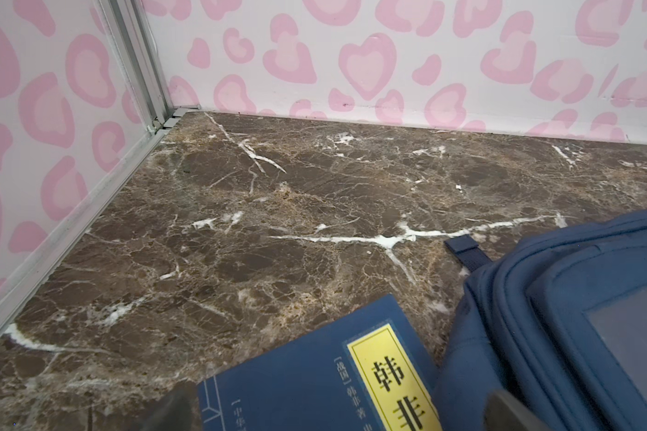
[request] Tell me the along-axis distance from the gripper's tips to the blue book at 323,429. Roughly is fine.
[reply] ~4 centimeters
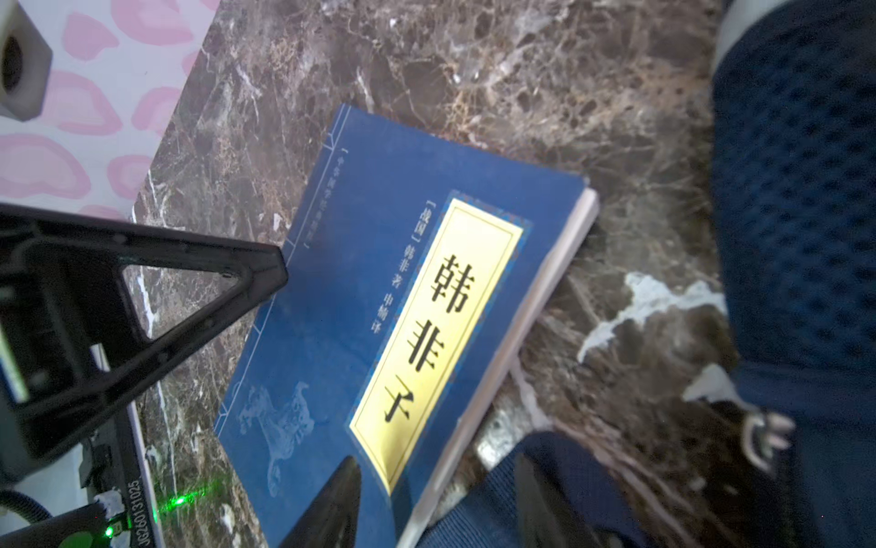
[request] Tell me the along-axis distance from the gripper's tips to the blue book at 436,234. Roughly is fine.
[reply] ~4 centimeters
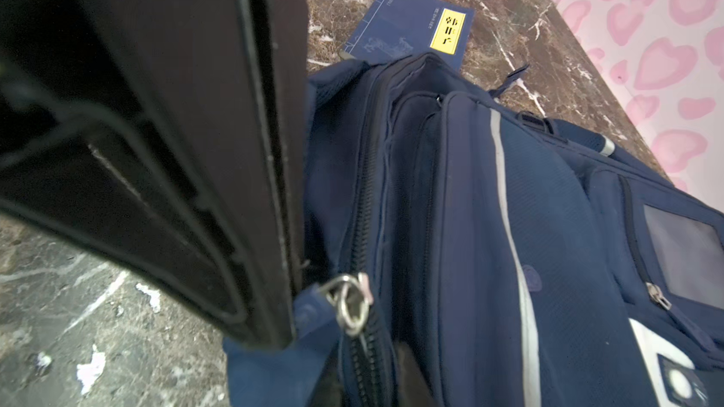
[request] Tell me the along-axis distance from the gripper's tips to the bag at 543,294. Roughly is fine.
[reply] ~6 centimeters
